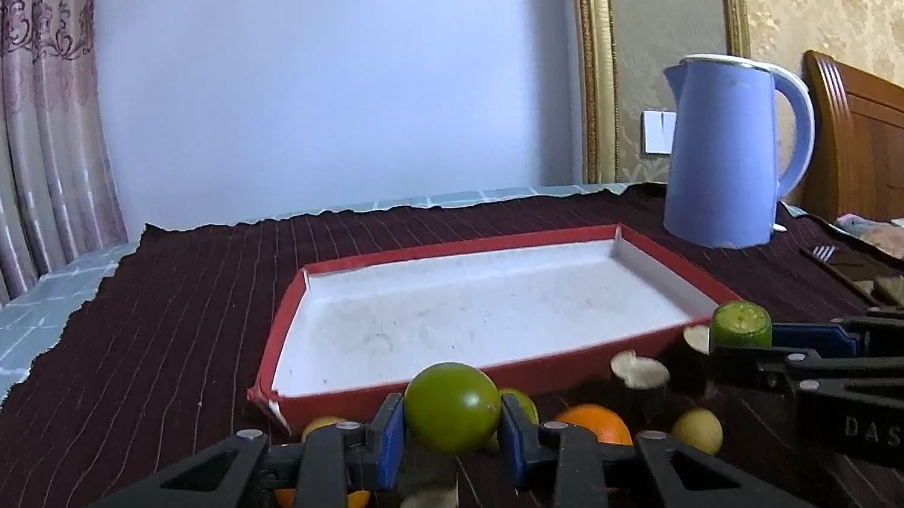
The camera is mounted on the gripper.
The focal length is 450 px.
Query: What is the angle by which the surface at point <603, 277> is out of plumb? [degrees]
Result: 89
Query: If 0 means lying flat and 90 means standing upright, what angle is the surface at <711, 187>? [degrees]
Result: 84
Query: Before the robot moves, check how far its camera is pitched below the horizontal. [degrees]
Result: 20
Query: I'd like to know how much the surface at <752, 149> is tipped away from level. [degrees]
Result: 84
